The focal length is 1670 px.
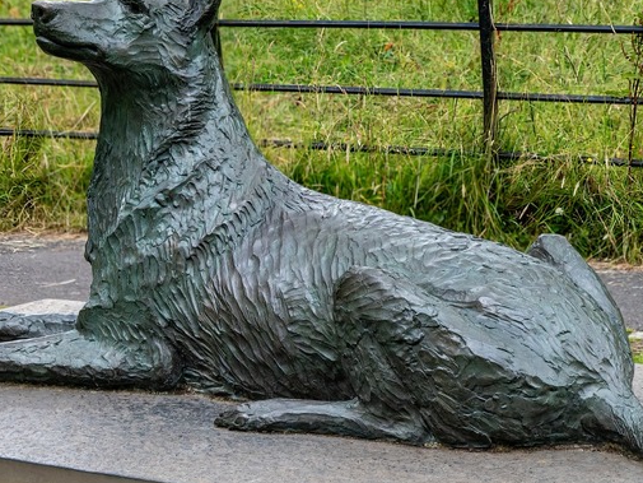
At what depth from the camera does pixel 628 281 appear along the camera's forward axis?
7602 millimetres

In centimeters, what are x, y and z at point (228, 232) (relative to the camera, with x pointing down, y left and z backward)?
(-2, 21, -382)

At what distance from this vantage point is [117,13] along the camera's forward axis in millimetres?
3763

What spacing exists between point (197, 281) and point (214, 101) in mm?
434

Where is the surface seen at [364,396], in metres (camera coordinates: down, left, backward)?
(0.34, -0.09, -3.60)

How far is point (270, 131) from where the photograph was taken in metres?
9.66

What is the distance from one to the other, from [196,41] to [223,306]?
2.01 ft

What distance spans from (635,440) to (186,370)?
112cm

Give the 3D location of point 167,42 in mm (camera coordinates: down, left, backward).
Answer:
(-450, 349, -3815)

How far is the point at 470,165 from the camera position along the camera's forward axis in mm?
8361

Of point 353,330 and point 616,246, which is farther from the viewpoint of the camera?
point 616,246

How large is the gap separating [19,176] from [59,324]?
5.44m

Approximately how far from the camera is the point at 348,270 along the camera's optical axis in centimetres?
355

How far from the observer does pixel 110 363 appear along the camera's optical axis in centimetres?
393

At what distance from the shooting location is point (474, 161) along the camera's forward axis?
27.4 feet

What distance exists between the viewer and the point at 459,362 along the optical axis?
340 cm

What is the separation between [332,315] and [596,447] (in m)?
0.64

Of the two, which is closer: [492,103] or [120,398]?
[120,398]

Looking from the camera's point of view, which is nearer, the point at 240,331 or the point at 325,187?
the point at 240,331

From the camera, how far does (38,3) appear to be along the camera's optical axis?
3.67 meters

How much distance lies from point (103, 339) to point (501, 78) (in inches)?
210
